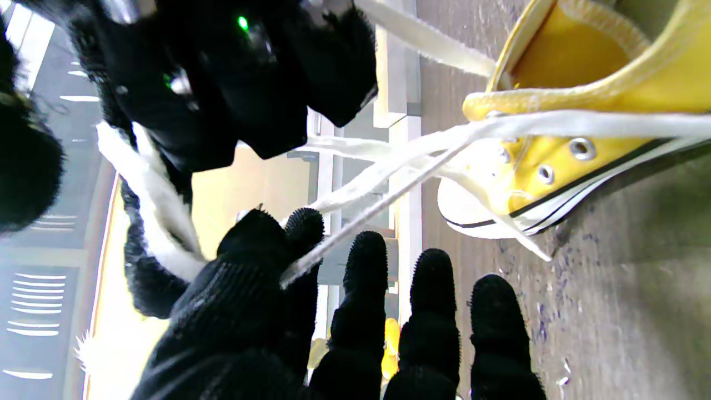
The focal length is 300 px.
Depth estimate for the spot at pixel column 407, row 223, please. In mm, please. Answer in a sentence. The camera is separated from the spot at pixel column 407, row 223 by 448 millimeters.
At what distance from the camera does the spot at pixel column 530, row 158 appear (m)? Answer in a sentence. Looking through the camera, the spot at pixel column 530, row 158 is about 0.112 meters away.
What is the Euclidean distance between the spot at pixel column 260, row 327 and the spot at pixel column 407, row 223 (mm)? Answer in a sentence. The real-world distance between the spot at pixel column 260, row 327 and the spot at pixel column 407, row 223 is approximately 399 millimeters.
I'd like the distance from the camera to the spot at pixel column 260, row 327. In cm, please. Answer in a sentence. From the lens, the spot at pixel column 260, row 327 is about 6.4 centimeters away.
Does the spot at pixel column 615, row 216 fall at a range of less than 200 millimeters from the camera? yes
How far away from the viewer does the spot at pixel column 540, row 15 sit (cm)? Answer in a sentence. The camera sees the spot at pixel column 540, row 15 at a depth of 8.8 centimeters.
